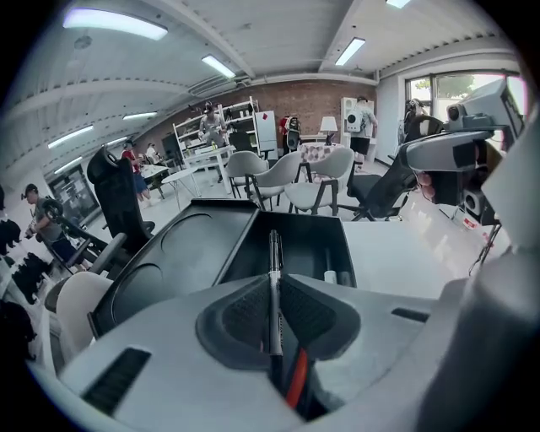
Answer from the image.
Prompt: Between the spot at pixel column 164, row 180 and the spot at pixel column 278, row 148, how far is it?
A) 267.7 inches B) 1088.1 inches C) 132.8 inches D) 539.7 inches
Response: C)

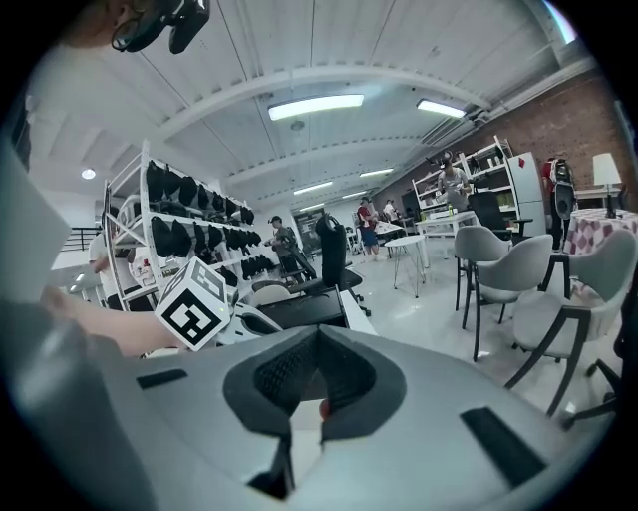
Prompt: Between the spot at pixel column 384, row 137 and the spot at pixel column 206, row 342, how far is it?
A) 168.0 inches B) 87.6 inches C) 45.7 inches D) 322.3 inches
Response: A)

